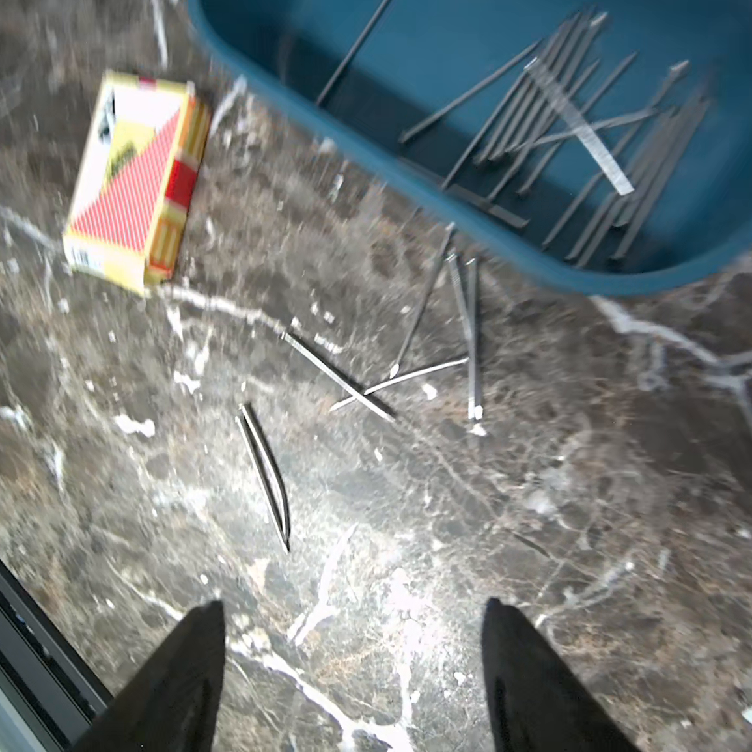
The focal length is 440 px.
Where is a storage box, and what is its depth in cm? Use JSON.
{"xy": [152, 121], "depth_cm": 24.9}
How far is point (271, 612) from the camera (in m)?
0.241
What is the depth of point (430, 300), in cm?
22.0
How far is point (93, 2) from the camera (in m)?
0.289
